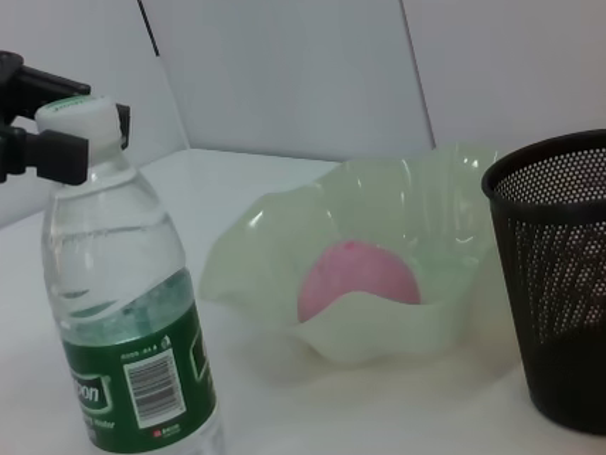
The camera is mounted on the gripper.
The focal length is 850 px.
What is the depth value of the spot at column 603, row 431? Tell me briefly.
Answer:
Approximately 0.353 m.
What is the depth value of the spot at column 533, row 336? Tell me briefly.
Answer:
0.359 m.
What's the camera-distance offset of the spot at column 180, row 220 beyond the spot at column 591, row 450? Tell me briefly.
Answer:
My estimate is 0.416 m.
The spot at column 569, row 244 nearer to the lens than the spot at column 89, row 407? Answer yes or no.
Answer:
yes
